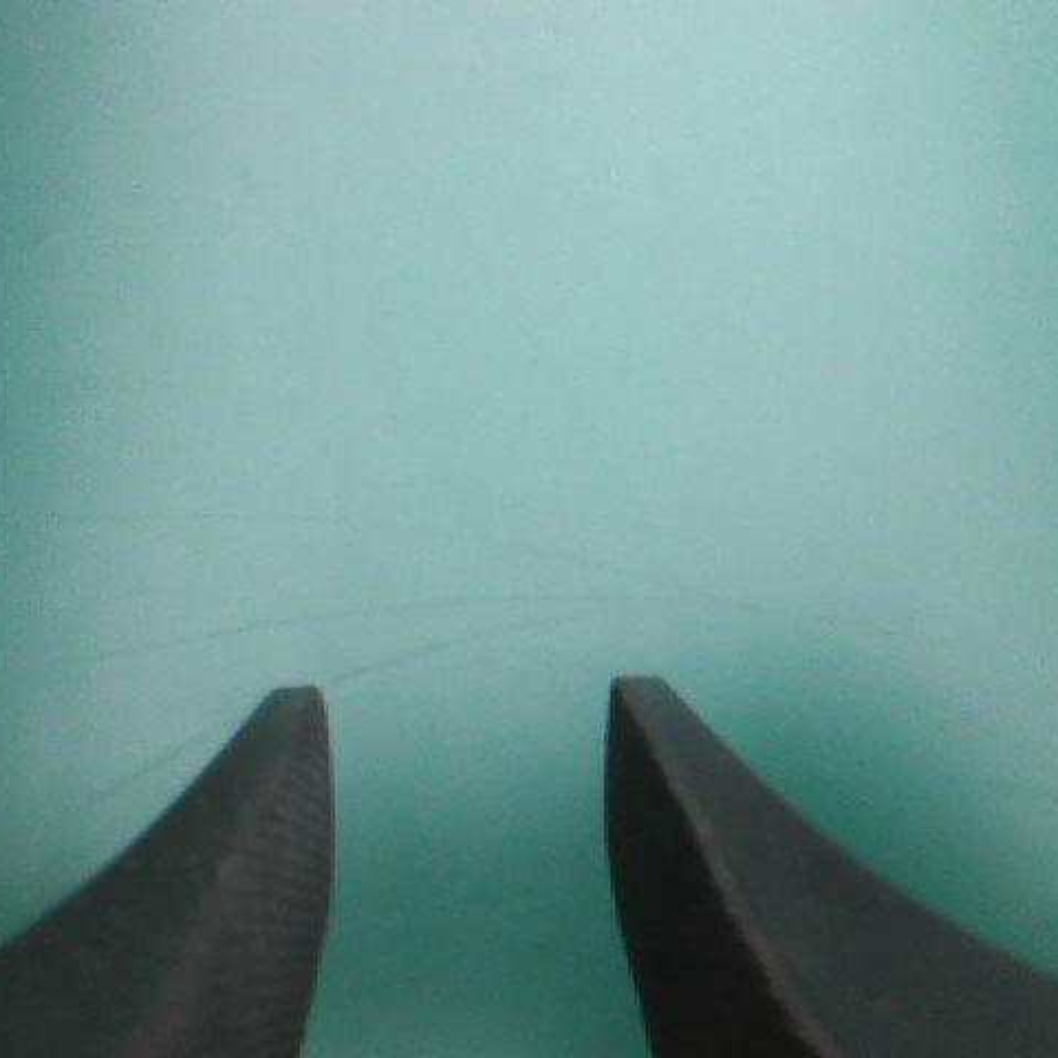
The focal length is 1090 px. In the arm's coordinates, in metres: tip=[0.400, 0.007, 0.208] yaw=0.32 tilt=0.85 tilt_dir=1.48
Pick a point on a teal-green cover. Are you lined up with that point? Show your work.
Teal-green cover: pixel (468, 331)
Where the gripper would land if it went straight down: (215, 850)
Error right in the picture ≈ 0.061 m
Error up in the picture ≈ 0.137 m
Picture right, in the arm's axes = (cos(yaw), sin(yaw)) = (cos(0.32), sin(0.32)) = (0.949, 0.315)
Picture up, in the arm's axes = (-sin(yaw), cos(yaw)) = (-0.315, 0.949)
Move = error right × picture right + error up × picture up = 0.061 × (0.949, 0.315) + 0.137 × (-0.315, 0.949) = (0.015, 0.149) m
New position = tip + move = (0.400, 0.007) + (0.015, 0.149) = (0.415, 0.156) m
Distance to move = √(0.015² + 0.149²) = 0.150 m
Lined up (within 0.02 m)? 0.150 ≥ 0.02, so no
